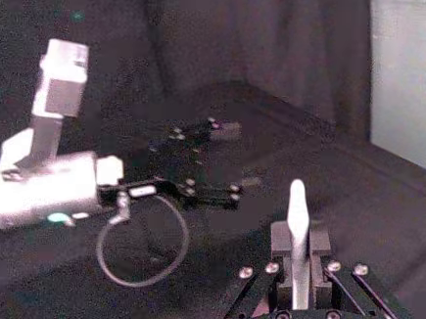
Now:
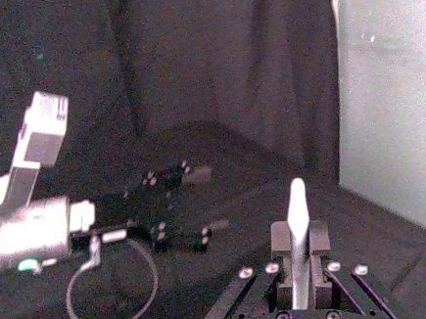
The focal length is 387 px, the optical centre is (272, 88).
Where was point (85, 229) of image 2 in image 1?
[114, 183]
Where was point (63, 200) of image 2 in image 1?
[89, 154]
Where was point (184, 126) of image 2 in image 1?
[212, 85]
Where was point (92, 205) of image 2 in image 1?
[119, 160]
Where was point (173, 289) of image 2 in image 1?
[204, 245]
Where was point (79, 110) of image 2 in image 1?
[109, 68]
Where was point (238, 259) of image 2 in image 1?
[269, 217]
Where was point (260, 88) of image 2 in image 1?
[288, 45]
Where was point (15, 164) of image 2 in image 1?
[36, 115]
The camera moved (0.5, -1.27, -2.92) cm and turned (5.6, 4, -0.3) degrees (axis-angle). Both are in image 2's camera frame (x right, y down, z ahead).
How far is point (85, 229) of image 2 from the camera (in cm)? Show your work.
Match in image 1: (114, 183)
Lens distortion: small
Without the rotation = (114, 183) rotated by (-5.6, -4, 0.3) degrees = (75, 227)
Parallax in x = 75 − 85 = -10 px
Pixels from centre = 75 − 272 = -197 px
Depth = (focal length × move right − pixels from centre × move ahead) ÷ parallax = (387 × 0.5 − (-197) × (-2.92)) ÷ (-10) = (193.5 − 575.24) ÷ (-10) = -381.74 ÷ (-10) = 38.2 cm
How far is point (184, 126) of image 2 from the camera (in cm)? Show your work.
Match in image 1: (212, 85)
Lens distortion: small
Without the rotation = (212, 85) rotated by (-5.6, -4, 0.3) degrees = (184, 123)
Parallax in y = 123 − 126 = -3 px, too small to triangulate
Depth by eye ≈ 91.7 cm
